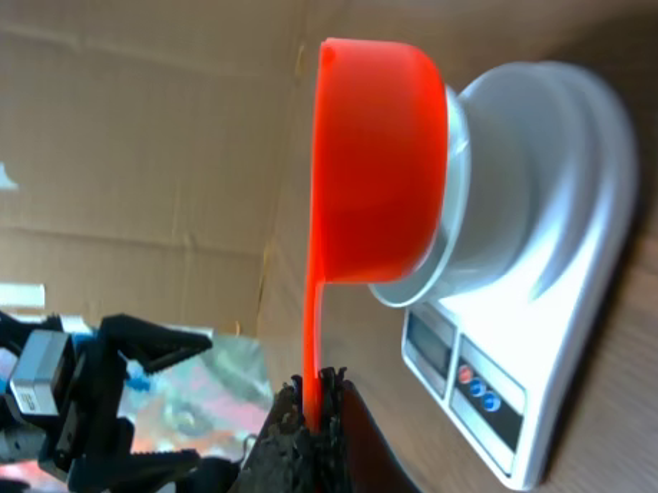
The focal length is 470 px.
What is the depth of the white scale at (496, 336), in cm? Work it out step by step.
True size ≈ 21.7 cm
Edge pixels: (477, 450), (563, 65)
Apparent size = √((563 − 477)² + (450 − 65)²) = 394 px
Distance from the camera = focal length × true size ÷ apparent size = 470 × 21.7 ÷ 394 = 25.9 cm
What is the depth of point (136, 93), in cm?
92.4
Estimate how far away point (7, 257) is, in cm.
99.1
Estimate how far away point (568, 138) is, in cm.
20.5
